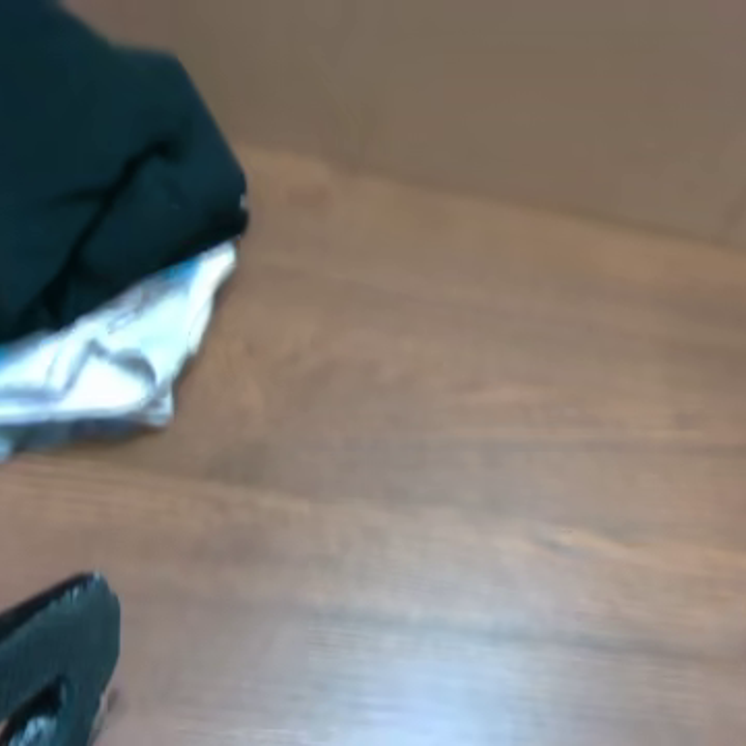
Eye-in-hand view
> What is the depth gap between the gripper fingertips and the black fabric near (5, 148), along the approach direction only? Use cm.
Approximately 29.3 cm.
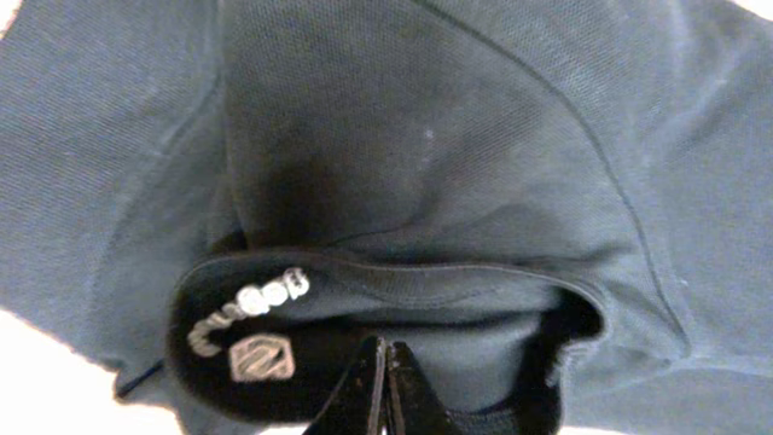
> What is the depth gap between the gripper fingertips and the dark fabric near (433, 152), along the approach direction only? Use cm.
Approximately 4.1 cm.
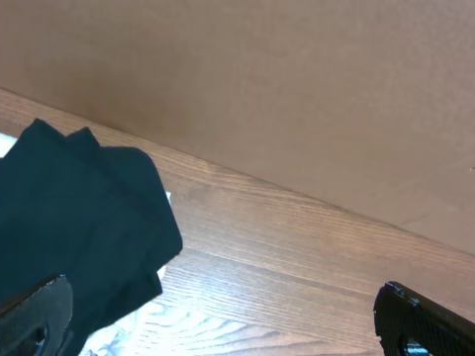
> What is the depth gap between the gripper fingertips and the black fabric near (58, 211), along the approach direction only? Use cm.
Approximately 17.0 cm.
